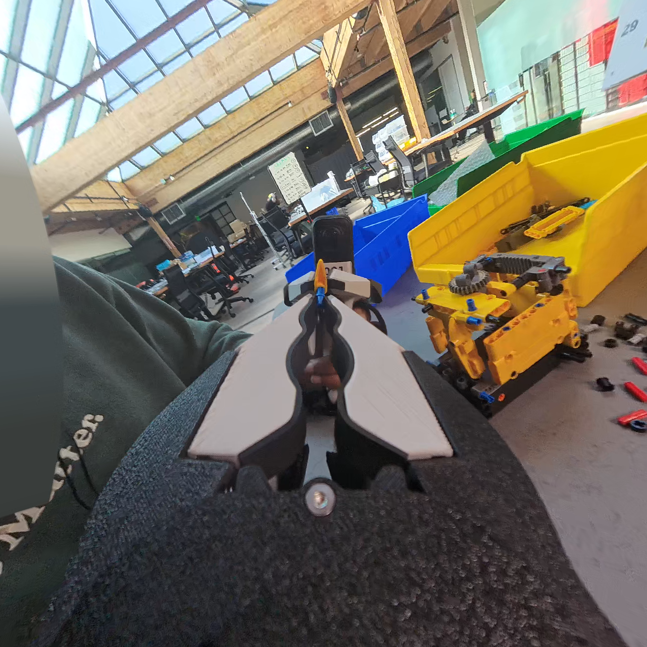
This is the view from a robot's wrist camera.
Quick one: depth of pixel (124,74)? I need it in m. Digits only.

4.675

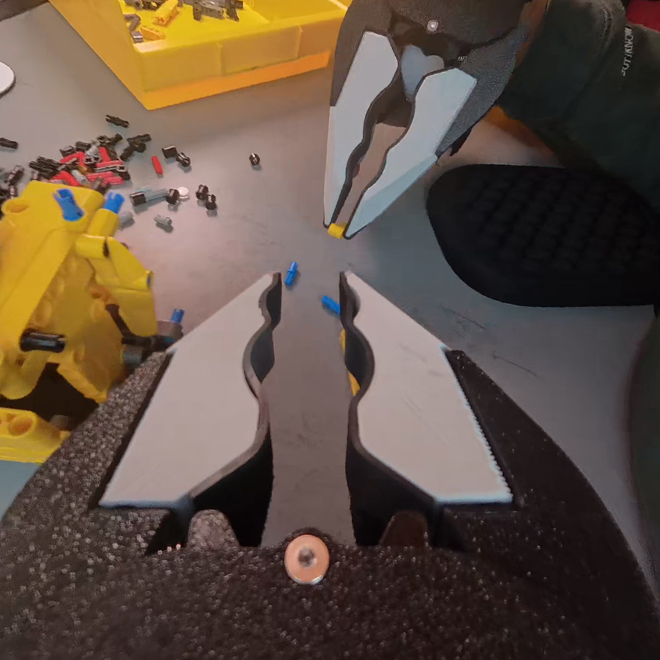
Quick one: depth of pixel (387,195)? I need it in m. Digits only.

0.213

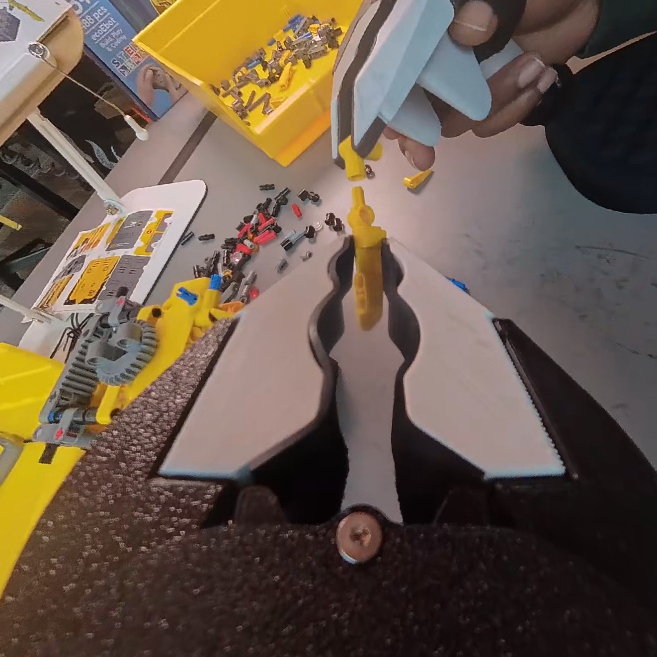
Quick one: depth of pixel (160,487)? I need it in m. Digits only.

0.068

